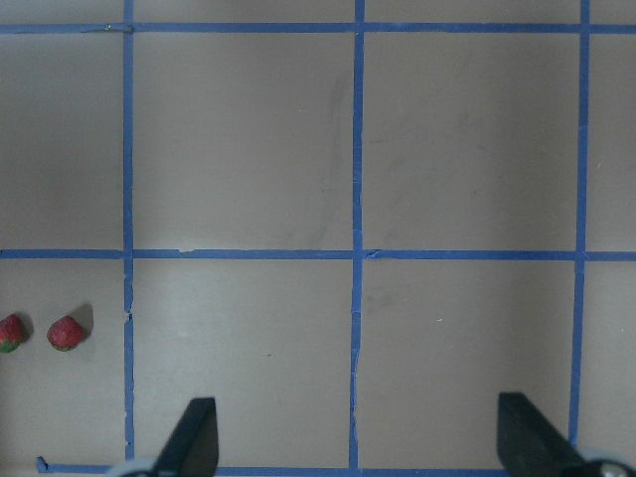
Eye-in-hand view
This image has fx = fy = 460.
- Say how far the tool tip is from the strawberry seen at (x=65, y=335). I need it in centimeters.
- 41.2 cm.
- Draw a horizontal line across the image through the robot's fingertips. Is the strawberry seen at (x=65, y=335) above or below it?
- Above.
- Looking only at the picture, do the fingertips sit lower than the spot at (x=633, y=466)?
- No.
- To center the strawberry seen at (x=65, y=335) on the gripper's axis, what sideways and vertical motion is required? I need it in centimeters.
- Left: 27.4 cm, down: 7.1 cm.
